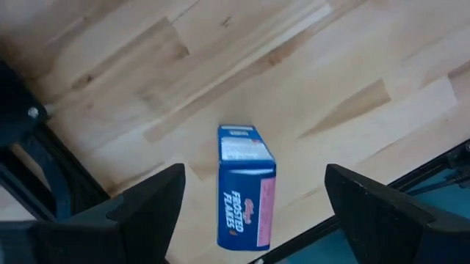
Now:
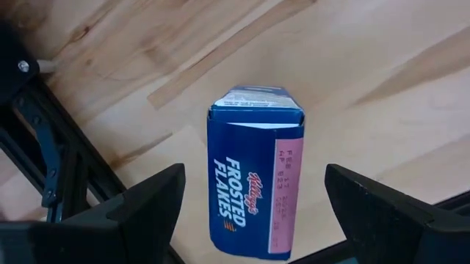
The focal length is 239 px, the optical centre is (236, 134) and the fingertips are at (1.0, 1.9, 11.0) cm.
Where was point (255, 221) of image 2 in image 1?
[249, 228]
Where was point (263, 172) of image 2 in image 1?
[254, 198]
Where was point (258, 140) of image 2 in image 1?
[250, 180]
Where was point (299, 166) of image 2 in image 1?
[273, 193]
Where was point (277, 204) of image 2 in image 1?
[262, 216]
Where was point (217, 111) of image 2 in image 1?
[225, 164]
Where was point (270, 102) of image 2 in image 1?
[254, 154]
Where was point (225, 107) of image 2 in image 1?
[229, 161]
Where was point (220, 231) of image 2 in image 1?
[226, 236]
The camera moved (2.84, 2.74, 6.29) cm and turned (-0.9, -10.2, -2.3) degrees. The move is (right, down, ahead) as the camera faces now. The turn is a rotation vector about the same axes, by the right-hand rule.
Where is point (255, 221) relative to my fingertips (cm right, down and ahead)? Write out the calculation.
In image 1: (249, 228)
Lens distortion: small
Without the rotation = (249, 228) rotated by (0.9, 10.2, 2.3) degrees = (288, 227)
Disparity in x = 288 - 255 = 33 px
Pixels from centre = 288 - 236 = 52 px
Depth = (focal length × move right - pixels from centre × move ahead) / disparity = (239 × 2.84 - 52 × 6.29) / 33 = (678.76 - 327.08) / 33 = 351.68 / 33 = 10.7 cm
Right of the camera = (x - centre x) × depth / focal length = (255 - 236) × 10.7 / 239 = 0.9 cm
Down from the camera = (y - centre y) × depth / focal length = (221 - 134) × 10.7 / 239 = 3.9 cm
From the fingertips = (right, down, depth) - fingertips = (0.9, 3.9, 10.7) - (1.0, 1.9, 11.0) = (-0.1, 2.0, -0.3) cm
Between the fingers? no
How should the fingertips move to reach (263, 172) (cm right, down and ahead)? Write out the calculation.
In image 1: (254, 198)
Lens distortion: small
Without the rotation = (254, 198) rotated by (0.9, 10.2, 2.3) degrees = (295, 197)
Disparity in x = 295 - 263 = 32 px
Pixels from centre = 295 - 236 = 59 px
Depth = (focal length × move right - pixels from centre × move ahead) / disparity = (239 × 2.84 - 59 × 6.29) / 32 = (678.76 - 371.11) / 32 = 307.65 / 32 = 9.6 cm
Right of the camera = (x - centre x) × depth / focal length = (263 - 236) × 9.6 / 239 = 1.1 cm
Down from the camera = (y - centre y) × depth / focal length = (172 - 134) × 9.6 / 239 = 1.5 cm
From the fingertips = (right, down, depth) - fingertips = (1.1, 1.5, 9.6) - (1.0, 1.9, 11.0) = (0.1, -0.4, -1.4) cm
Between the fingers? yes
